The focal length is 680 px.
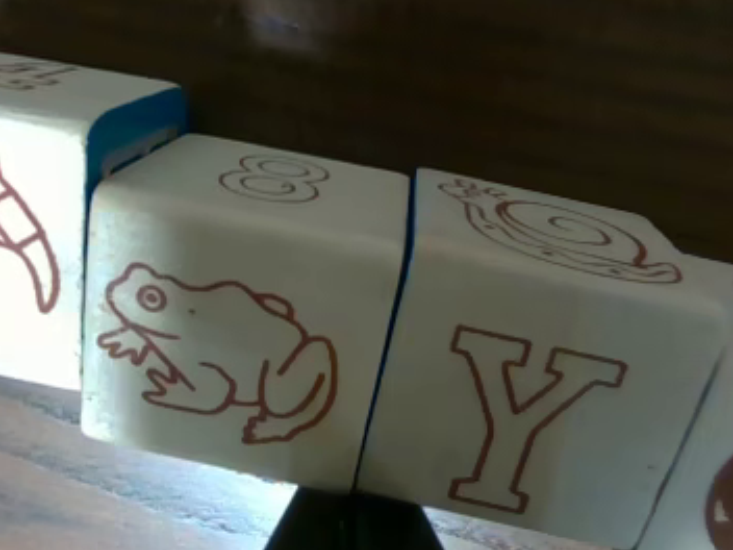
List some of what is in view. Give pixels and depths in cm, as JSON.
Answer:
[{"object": "frog block", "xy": [213, 348], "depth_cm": 6.7}]

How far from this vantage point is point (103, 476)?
11.1 cm

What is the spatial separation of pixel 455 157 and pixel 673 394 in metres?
0.04

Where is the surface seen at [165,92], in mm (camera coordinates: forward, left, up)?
(78, 24, 22)

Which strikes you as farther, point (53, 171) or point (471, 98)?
point (471, 98)

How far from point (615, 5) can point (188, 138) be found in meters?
0.05

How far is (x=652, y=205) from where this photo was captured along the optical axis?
88 millimetres

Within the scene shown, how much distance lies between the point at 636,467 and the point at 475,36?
5.2cm

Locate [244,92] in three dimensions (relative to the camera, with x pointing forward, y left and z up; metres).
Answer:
(0.087, 0.016, 0.024)

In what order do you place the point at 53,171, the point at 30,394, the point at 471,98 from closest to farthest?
the point at 53,171 < the point at 471,98 < the point at 30,394

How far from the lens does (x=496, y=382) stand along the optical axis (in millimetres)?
66

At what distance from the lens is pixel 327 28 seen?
8.3 centimetres

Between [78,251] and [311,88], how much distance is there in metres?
0.04

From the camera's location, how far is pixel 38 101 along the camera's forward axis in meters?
0.06

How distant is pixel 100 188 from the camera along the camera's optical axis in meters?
0.06

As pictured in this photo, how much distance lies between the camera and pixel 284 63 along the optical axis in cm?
8.5

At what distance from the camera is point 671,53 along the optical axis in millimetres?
81

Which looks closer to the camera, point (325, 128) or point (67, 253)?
point (67, 253)
